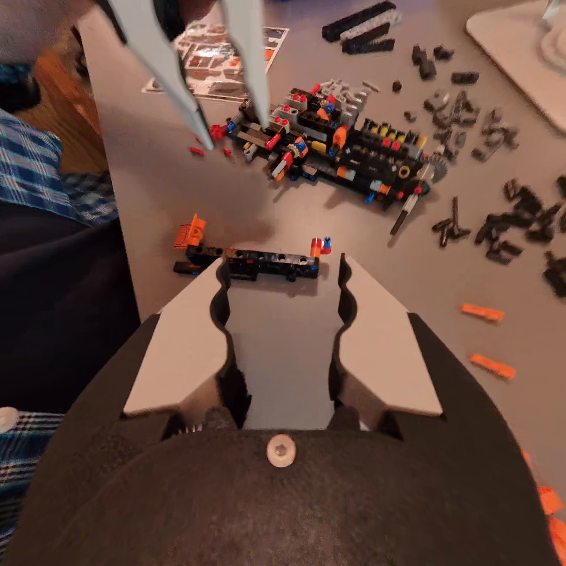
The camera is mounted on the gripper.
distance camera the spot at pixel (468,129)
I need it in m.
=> approximately 0.243 m
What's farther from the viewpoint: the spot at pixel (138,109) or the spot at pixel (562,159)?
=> the spot at pixel (138,109)
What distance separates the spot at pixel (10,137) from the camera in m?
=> approximately 0.178 m
